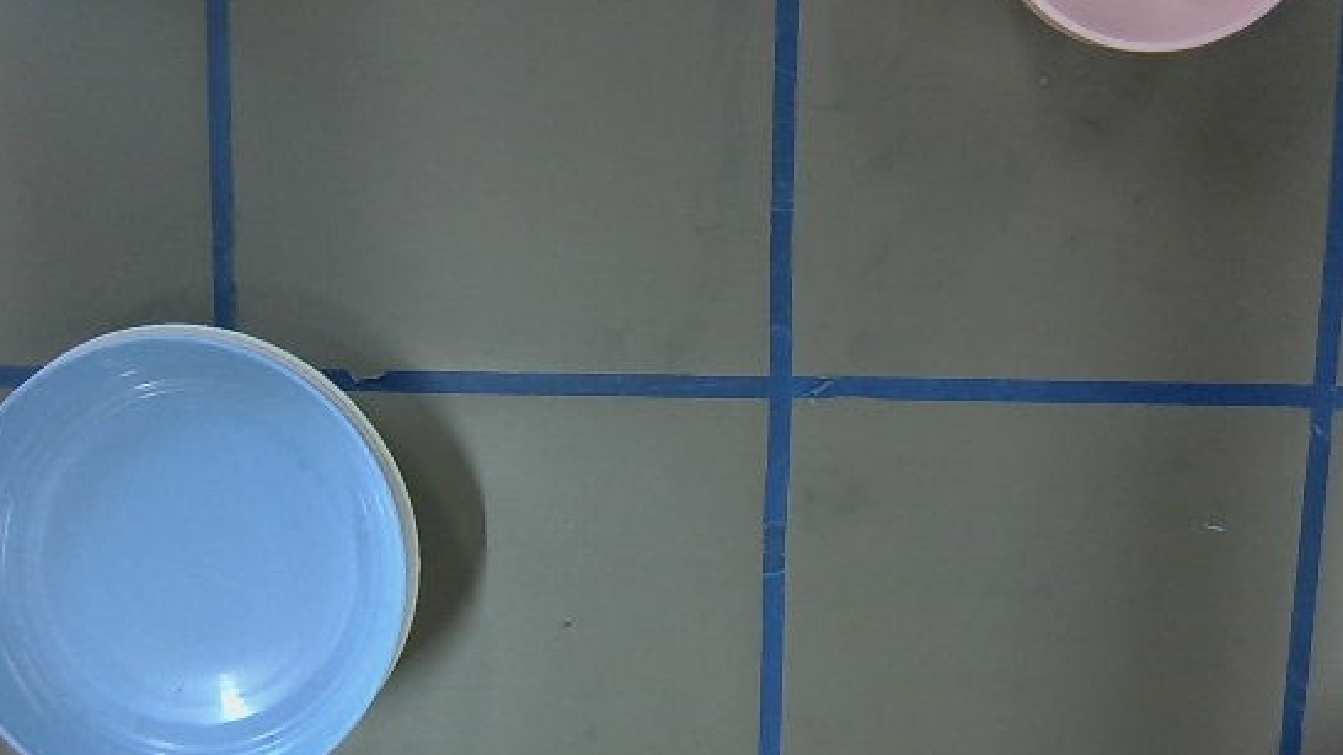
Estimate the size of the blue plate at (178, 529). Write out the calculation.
Physical size: about 21.0 cm
Edge pixels: (7, 736), (346, 397)
Size in pixels = sqrt((346 - 7)^2 + (736 - 397)^2) = 479 px
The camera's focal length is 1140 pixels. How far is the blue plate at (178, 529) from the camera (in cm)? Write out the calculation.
Distance from the camera = focal length * physical size / size in pixels = 1140 * 21.0 / 479 = 50.0 cm
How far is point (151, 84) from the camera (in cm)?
49.6
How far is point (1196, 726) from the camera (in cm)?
52.0
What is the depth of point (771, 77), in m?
0.489
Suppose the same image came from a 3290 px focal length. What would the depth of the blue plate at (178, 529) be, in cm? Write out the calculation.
Distance from the camera = focal length * physical size / size in pixels = 3290 * 21.0 / 479 = 144.2 cm
